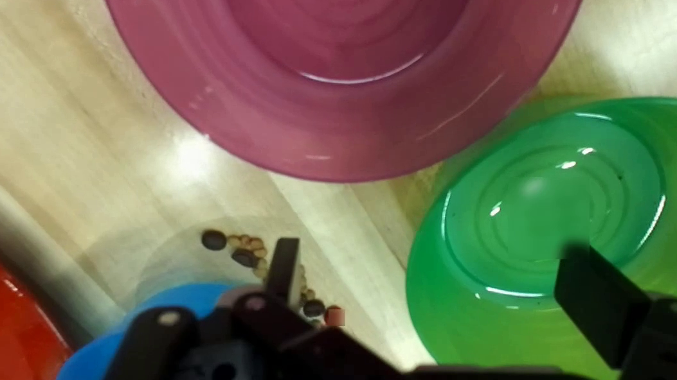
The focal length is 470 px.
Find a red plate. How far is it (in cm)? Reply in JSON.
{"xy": [342, 74], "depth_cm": 16.7}
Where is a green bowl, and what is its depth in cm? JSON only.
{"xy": [622, 174], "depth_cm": 17.8}
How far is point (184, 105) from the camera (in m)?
0.130
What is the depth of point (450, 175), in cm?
17.3
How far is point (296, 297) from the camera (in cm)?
13.3
